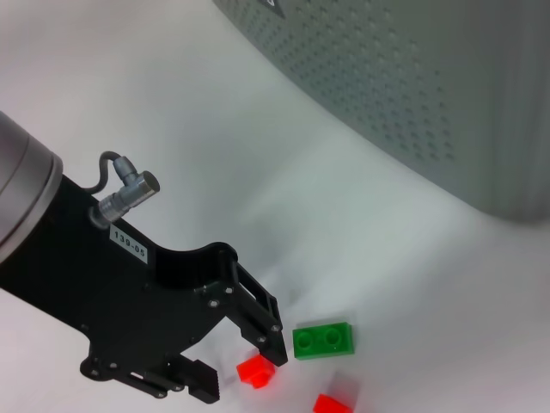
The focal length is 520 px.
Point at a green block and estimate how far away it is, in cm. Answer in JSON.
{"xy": [323, 340], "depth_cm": 28.0}
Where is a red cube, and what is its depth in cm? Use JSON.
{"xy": [256, 372], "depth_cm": 28.2}
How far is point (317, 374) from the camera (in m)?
0.283
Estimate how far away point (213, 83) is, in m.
0.393
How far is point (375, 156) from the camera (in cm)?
31.9
